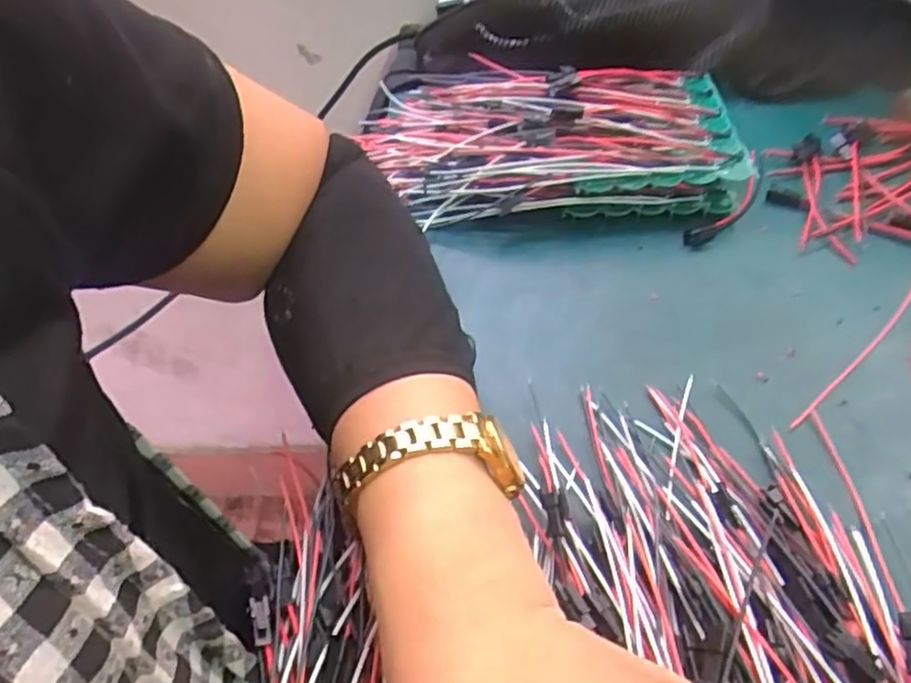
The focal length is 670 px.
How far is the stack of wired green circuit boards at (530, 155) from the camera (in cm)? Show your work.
Edges: (363, 150), (738, 135)
Real span ≈ 22.0 cm
Apparent span = √((738 − 363)² + (150 − 135)²) = 375 px
Depth = focal length × real span / apparent span = 670 × 22.0 / 375 = 39.3 cm
